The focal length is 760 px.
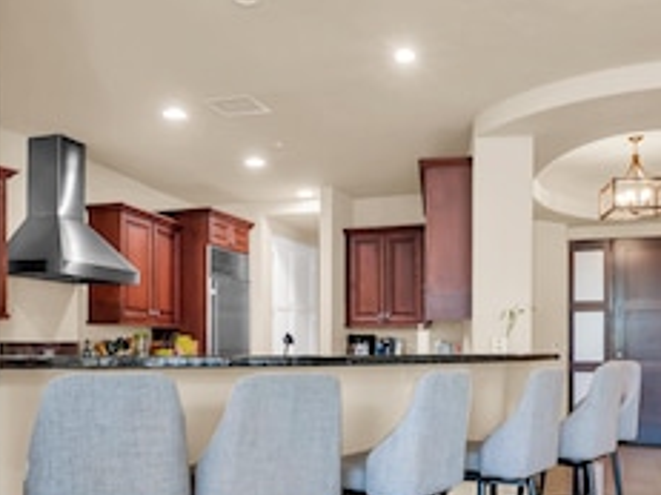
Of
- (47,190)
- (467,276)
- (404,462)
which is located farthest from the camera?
(467,276)

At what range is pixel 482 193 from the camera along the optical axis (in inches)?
204

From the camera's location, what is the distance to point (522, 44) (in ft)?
13.4

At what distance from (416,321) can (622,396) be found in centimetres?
311

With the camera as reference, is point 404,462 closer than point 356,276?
Yes

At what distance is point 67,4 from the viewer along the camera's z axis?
3610 mm

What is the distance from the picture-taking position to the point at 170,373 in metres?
2.52

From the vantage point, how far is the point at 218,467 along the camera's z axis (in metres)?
2.08

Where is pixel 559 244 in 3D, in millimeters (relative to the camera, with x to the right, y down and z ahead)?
(2485, 28, 8387)

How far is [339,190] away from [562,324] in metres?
3.02

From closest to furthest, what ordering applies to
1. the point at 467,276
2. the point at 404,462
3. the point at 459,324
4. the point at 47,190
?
1. the point at 404,462
2. the point at 47,190
3. the point at 467,276
4. the point at 459,324

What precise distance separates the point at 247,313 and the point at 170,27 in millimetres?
3836

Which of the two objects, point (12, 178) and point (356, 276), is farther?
point (356, 276)

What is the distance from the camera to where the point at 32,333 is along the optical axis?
527 centimetres

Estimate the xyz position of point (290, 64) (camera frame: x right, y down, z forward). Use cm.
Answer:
(-22, -95, 431)

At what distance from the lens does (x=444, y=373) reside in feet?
7.97

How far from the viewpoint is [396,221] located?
7455 millimetres

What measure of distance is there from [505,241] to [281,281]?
323cm

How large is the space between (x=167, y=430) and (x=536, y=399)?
1447 millimetres

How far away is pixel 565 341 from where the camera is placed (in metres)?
8.30

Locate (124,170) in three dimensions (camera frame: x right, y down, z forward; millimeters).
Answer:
(-1690, -585, 6402)

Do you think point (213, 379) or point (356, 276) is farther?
point (356, 276)

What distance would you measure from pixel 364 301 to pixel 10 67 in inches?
144
